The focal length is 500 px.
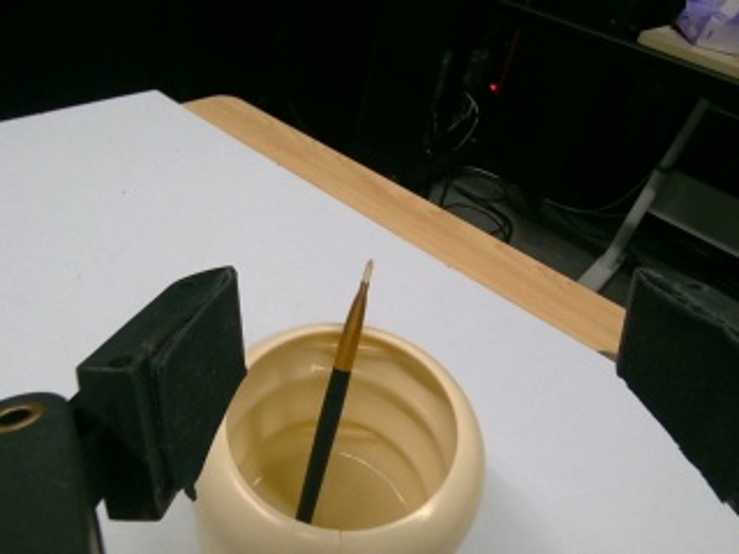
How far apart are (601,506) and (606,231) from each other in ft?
5.788

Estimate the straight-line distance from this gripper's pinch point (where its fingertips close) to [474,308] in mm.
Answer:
267

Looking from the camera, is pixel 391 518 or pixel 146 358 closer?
pixel 146 358

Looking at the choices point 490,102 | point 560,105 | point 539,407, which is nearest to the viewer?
point 539,407

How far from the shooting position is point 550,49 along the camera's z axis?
1611 mm

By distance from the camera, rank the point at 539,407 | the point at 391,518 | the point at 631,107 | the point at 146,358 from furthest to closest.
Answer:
the point at 631,107
the point at 539,407
the point at 391,518
the point at 146,358

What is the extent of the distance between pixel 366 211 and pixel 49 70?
924 millimetres

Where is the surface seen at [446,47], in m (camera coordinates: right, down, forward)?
(0.231, -0.684, 1.482)

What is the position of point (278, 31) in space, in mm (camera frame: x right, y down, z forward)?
(-256, -692, 1414)

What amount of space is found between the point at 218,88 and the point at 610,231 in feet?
4.643

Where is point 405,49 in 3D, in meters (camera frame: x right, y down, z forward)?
(0.100, -0.634, 1.390)

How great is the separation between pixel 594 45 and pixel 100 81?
3.382 ft

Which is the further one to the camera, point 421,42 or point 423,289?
point 421,42

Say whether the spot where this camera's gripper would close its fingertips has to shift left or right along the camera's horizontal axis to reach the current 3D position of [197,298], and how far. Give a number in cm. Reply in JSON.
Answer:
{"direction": "left", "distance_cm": 4.2}

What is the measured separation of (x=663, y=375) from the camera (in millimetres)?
86

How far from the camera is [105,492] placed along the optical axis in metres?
0.070

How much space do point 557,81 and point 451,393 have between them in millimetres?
1634

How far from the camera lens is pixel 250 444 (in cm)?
21.8

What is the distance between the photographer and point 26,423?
0.063 meters

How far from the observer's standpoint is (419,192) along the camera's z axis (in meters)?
1.748

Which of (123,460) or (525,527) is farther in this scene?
(525,527)

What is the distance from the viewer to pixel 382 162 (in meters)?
1.601

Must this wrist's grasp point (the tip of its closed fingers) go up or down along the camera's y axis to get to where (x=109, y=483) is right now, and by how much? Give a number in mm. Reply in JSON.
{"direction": "down", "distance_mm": 20}

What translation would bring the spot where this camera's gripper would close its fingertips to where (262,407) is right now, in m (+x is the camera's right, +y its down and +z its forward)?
(-0.057, 0.046, 0.099)

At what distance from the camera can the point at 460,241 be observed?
0.469 m

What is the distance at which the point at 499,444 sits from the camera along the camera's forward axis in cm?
28.4

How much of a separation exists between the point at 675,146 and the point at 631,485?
1.327 m
